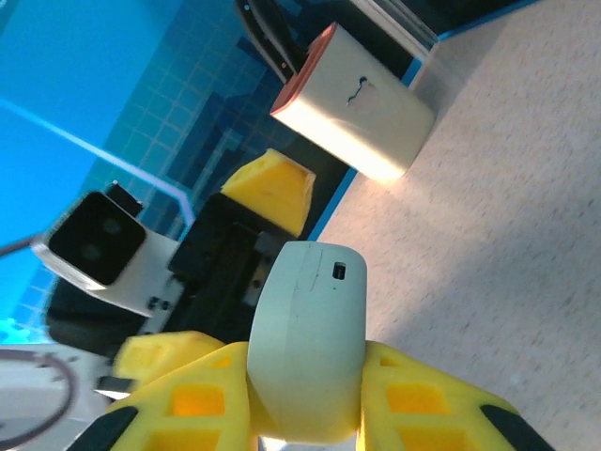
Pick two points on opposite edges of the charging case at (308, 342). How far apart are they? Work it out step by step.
Real size ≈ 2.5 cm
Opposite edges: (250, 338), (364, 347)
Size in pixels = √((364 - 250)² + (347 - 338)²) = 114 px
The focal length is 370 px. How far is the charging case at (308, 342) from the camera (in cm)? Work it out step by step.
Distance = focal length × real size / size in pixels = 370 × 2.5 / 114 = 8.1 cm
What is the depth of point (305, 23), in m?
0.681
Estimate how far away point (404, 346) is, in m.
0.386
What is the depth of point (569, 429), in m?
0.233
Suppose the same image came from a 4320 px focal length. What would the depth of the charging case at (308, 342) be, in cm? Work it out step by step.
Distance = focal length × real size / size in pixels = 4320 × 2.5 / 114 = 94.7 cm
